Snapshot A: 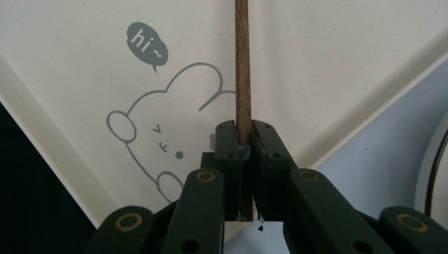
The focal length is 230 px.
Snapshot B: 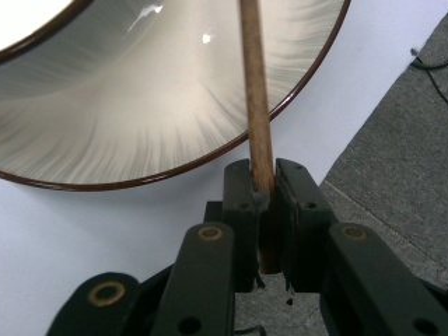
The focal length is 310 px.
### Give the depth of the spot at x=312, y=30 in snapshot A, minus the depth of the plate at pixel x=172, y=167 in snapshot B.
2.1 cm

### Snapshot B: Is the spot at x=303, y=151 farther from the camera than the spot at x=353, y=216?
No

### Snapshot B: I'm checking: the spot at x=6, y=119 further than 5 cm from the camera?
Yes

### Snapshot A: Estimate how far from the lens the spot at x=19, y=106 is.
Approx. 14.0 cm

